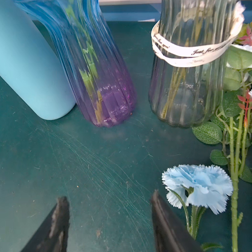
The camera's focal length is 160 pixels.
Question: How far sideways must you move the gripper to be aligned with the blue carnation at pixel (x=198, y=186) (centimeters)?
Answer: right: 9.8

Question: Forward distance along the approach axis, fingertips to the blue carnation at pixel (x=198, y=186) (centimeters)?
Answer: 6.5

